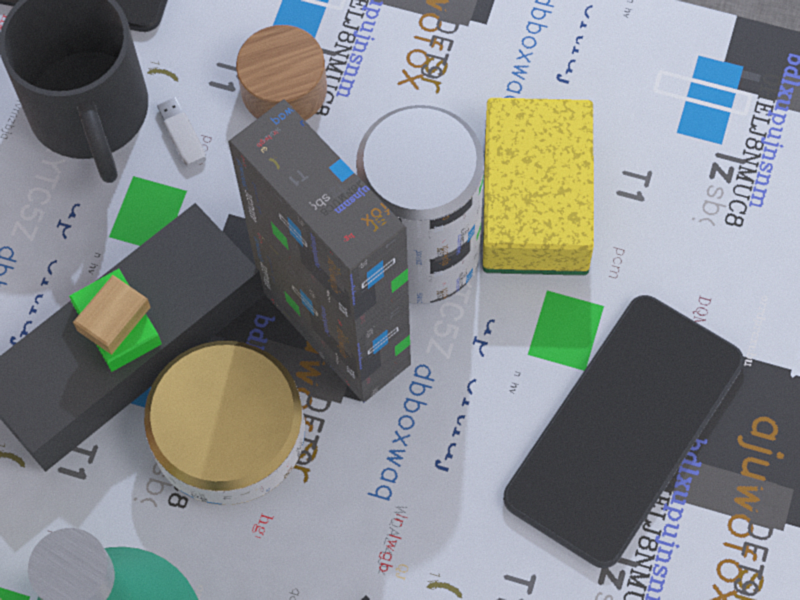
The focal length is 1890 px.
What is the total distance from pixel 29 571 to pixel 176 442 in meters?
0.299

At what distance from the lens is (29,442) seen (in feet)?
3.311

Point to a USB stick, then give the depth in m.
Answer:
(182, 133), 1.108 m

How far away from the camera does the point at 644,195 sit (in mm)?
1097

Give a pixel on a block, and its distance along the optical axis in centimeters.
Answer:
[73, 371], 102.4 centimeters

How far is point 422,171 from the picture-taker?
0.969m

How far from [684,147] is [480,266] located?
5.58 inches

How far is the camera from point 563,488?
3.355ft

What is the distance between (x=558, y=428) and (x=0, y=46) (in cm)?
37.4

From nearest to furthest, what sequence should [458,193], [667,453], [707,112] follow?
[458,193] → [667,453] → [707,112]

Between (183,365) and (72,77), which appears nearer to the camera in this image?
(183,365)

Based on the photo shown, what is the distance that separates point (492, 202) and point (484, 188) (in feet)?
0.100

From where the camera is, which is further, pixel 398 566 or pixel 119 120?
pixel 119 120

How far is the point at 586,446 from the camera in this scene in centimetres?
103.1

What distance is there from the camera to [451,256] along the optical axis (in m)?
1.017

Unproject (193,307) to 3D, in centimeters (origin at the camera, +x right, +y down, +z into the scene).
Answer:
(-11.3, 0.4, 103.7)

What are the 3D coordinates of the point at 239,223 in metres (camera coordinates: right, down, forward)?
(-0.093, -0.044, 1.094)

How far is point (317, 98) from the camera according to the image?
1.107 metres

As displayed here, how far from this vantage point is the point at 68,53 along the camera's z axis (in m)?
1.131
